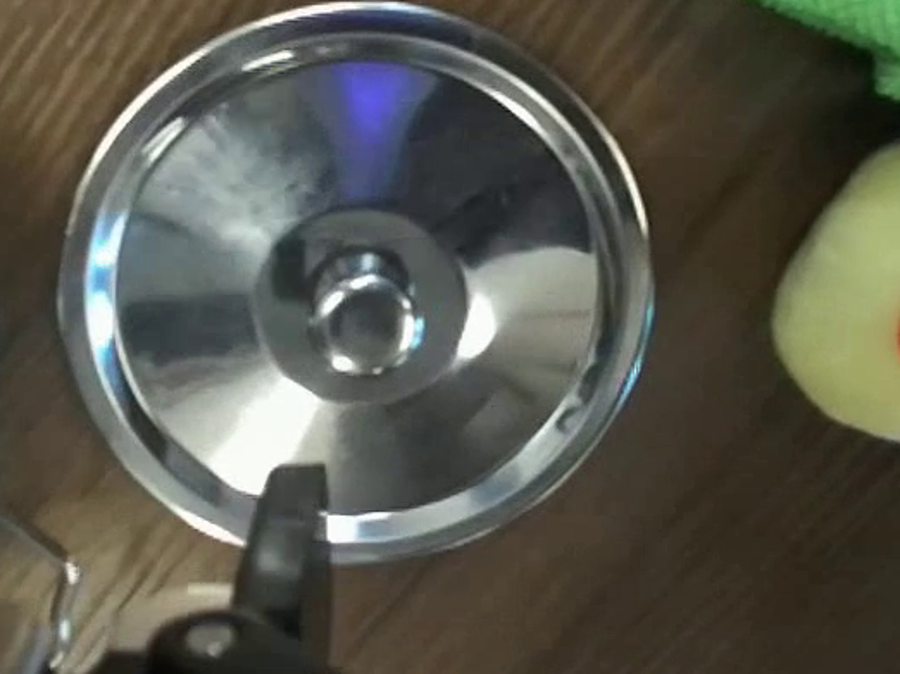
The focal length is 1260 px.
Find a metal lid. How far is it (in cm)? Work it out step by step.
Location: (352, 283)
Edge pixels: (70, 232), (646, 328)
Apparent size = sqrt((646 - 70)^2 + (328 - 232)^2) = 584 px
Actual size ≈ 10.0 cm
Distance = focal length * actual size / apparent size = 1260 * 10.0 / 584 = 21.6 cm
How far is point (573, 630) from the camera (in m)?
0.258
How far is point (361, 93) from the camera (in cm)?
20.6
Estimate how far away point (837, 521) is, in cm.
25.2
